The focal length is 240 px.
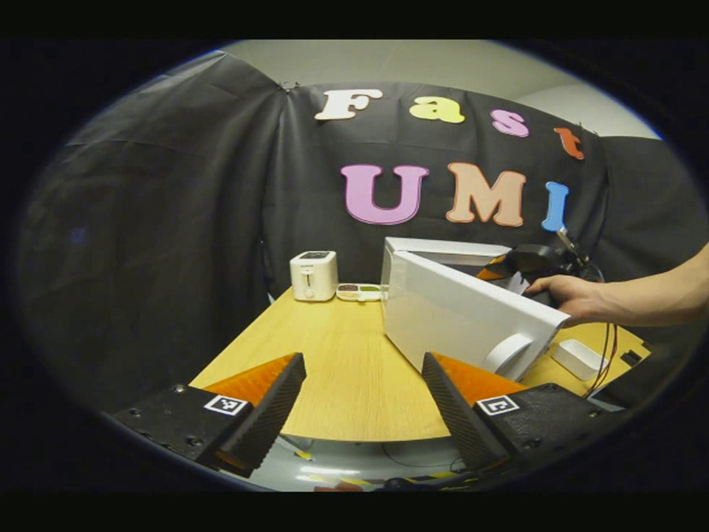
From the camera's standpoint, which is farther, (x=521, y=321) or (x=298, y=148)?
(x=298, y=148)

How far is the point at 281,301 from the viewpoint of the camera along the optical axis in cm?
71.5

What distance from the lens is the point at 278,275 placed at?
867 millimetres

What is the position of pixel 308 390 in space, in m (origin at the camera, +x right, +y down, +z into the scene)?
(-0.077, 0.229, 0.329)

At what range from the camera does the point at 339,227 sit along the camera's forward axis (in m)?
0.826

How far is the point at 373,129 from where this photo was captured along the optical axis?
28.12 inches

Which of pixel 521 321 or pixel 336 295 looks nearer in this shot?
pixel 521 321

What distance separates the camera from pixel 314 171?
76.7 centimetres

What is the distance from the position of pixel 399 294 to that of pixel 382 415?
0.249 m

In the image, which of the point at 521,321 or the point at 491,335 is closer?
the point at 521,321

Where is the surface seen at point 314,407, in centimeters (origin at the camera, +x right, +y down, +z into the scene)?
(-6.2, 23.8, 28.9)

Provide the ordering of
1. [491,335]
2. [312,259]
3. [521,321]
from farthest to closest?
[312,259] → [491,335] → [521,321]

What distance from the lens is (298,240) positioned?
0.841 metres

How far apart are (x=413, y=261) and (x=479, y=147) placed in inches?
27.85

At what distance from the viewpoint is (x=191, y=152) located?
1.473 feet

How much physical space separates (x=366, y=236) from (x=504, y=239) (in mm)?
559

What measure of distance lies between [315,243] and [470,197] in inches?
23.90

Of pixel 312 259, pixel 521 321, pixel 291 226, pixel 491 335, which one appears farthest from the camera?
pixel 291 226

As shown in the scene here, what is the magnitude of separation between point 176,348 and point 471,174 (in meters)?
1.159

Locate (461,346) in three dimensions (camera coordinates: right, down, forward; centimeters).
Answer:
(13.8, 11.8, 26.7)

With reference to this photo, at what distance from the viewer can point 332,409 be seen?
0.940ft

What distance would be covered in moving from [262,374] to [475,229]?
0.887 meters

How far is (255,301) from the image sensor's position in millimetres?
830
